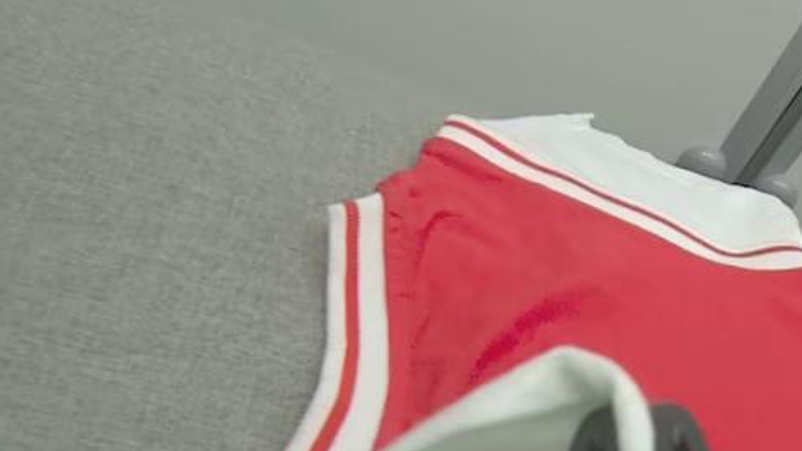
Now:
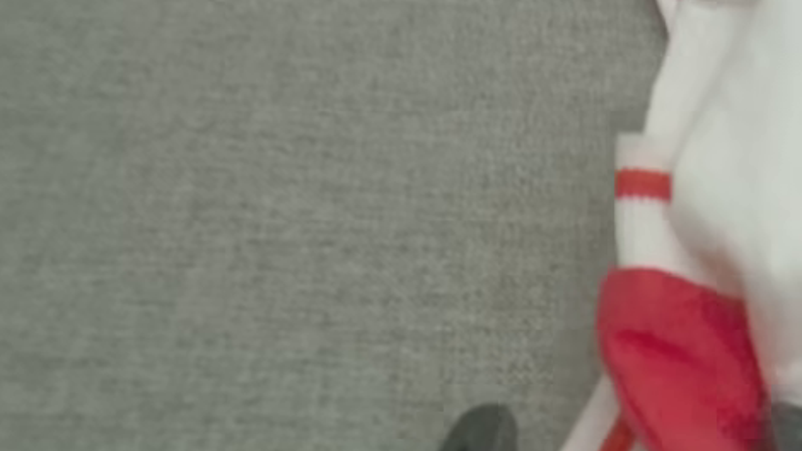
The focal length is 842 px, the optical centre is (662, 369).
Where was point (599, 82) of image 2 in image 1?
[261, 348]
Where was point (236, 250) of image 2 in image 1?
out of view
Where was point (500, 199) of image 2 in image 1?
[149, 435]
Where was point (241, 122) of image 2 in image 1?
out of view
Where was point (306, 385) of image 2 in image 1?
out of view
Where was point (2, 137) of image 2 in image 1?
out of view
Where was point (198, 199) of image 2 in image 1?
out of view
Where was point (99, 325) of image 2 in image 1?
out of view
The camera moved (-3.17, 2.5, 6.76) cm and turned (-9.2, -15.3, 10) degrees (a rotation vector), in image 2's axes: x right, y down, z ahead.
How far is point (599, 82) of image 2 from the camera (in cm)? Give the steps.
Match in image 1: (261, 348)
Lens distortion: small
With the camera's turn undone = (261, 348) rotated by (9.2, 15.3, -10) degrees = (499, 265)
Disparity in y = 265 - 82 = 183 px
Pixels from centre = 265 - 369 = -104 px
Depth = (focal length * move down - pixels from centre * move ahead) / disparity = (842 * 2.5 - (-104) * 6.76) / 183 = (2105 - (-703.04)) / 183 = 2808.04 / 183 = 15.3 cm
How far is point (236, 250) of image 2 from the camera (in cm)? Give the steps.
Match in image 1: out of view, so can't triangulate
Estimated depth ≈ 12.0 cm
